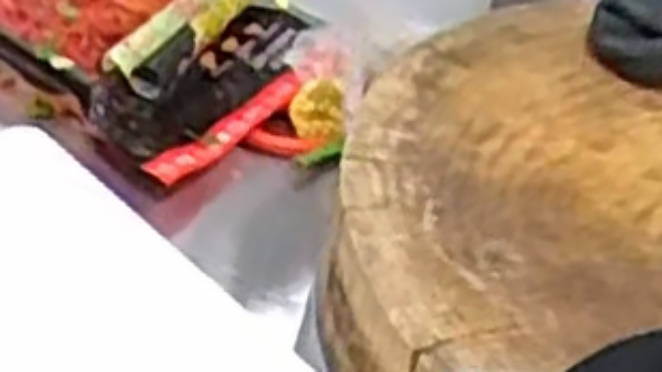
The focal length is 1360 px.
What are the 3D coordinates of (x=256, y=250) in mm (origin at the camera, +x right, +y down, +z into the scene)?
(-46, 40, 832)

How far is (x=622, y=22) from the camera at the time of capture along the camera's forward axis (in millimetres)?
753

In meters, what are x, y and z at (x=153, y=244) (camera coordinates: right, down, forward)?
(-0.089, 0.029, 0.674)

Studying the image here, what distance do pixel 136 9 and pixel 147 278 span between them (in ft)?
1.10

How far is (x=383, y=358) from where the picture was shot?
614 mm

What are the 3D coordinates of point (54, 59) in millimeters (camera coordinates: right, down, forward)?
(-172, -79, 834)

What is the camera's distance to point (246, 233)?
2.724 ft

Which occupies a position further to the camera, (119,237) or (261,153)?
(261,153)

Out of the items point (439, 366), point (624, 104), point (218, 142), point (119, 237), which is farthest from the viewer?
point (218, 142)

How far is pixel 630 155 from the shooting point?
28.34 inches

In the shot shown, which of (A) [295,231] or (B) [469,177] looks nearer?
(B) [469,177]

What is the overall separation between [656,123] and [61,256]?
322 millimetres

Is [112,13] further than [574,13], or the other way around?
[112,13]

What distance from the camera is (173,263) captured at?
2.180 ft

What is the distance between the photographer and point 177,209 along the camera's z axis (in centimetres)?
80.8

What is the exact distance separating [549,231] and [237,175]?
23.5 cm

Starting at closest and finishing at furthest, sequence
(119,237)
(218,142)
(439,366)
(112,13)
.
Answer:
(439,366), (119,237), (218,142), (112,13)

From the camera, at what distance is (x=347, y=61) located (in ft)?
2.85

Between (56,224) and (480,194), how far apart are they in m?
0.21

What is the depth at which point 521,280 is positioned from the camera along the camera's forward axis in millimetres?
630

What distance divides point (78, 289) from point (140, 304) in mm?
32

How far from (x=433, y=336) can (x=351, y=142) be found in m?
0.15

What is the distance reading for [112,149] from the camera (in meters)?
0.80
